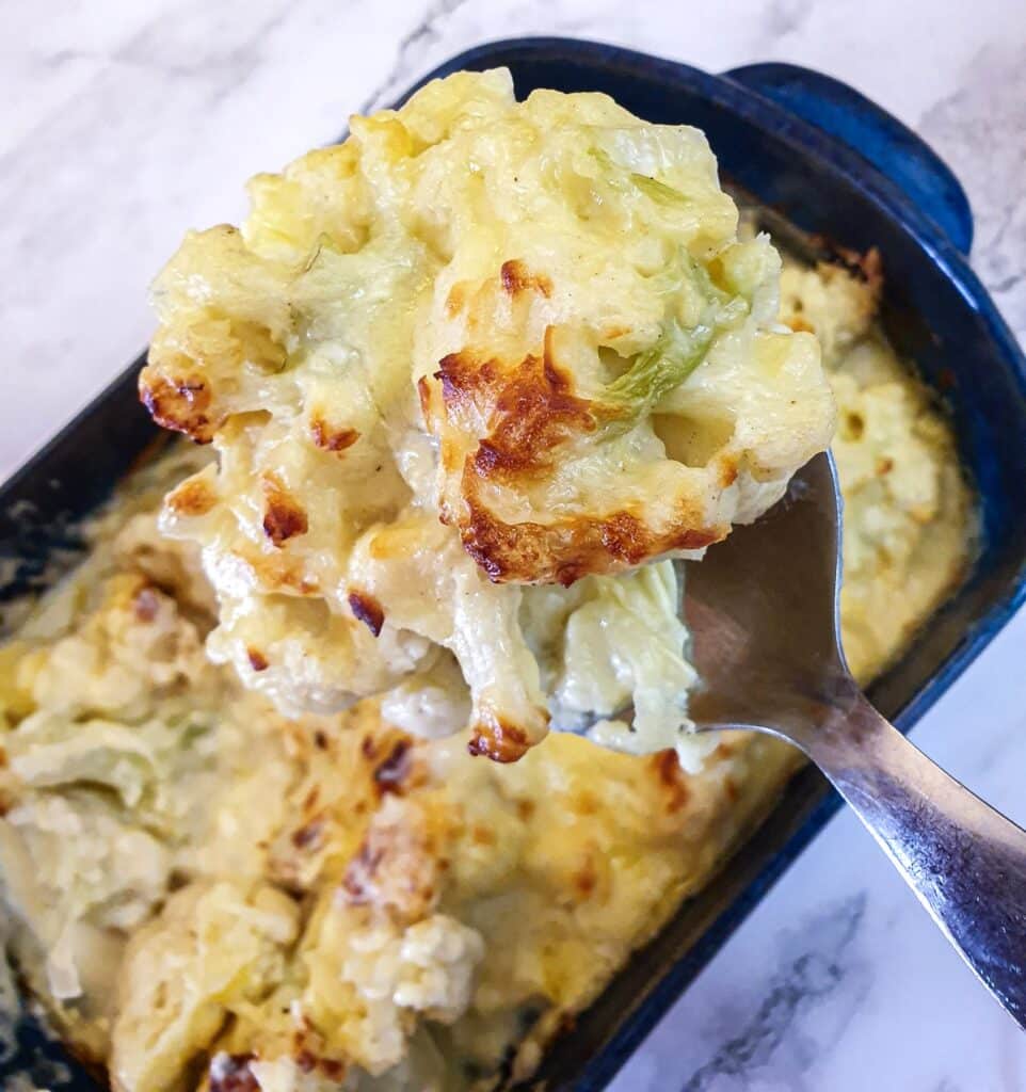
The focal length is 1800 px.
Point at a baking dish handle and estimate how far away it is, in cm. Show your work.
Pixel: (870, 142)
Edge pixels: (746, 65), (971, 219)
Size in the image = √((971 − 746)² + (219 − 65)²) = 273 px
Real size ≈ 8.0 cm
Depth = focal length × real size ÷ size in the image = 1800 × 8.0 ÷ 273 = 52.7 cm
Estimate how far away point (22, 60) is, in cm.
69.0
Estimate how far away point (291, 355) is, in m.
0.41
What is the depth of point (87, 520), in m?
0.54
